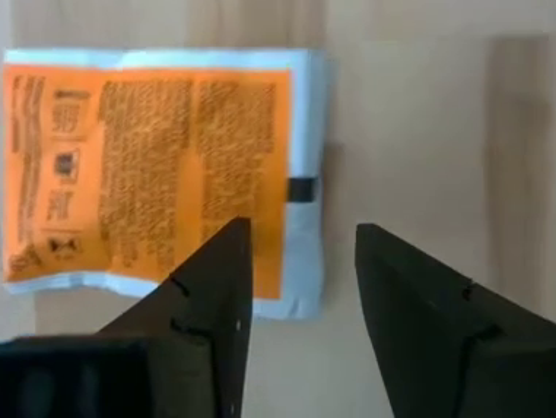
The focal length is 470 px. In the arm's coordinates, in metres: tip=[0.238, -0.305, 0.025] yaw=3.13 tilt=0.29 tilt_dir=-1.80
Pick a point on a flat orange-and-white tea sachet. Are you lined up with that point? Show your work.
Flat orange-and-white tea sachet: pixel (158, 170)
Spot straight below the gripper: (304, 231)
Gap right in the image ≈ -0.036 m
Gap up in the image ≈ 0.016 m
Image right, in the arm's axes = (cos(yaw), sin(yaw)) = (cos(3.13), sin(3.13)) = (-1.000, 0.012)
Image up, in the arm's axes = (-sin(yaw), cos(yaw)) = (-0.012, -1.000)
Move = gap right × image right + gap up × image up = -0.036 × (-1.000, 0.012) + 0.016 × (-0.012, -1.000) = (0.036, -0.016) m
Target = tip + move = (0.238, -0.305) + (0.036, -0.016) = (0.274, -0.321) m
Length of the move = √(0.036² + (-0.016)²) = 0.039 m
Lined up (within 0.02 m)? 0.039 ≥ 0.02, so no
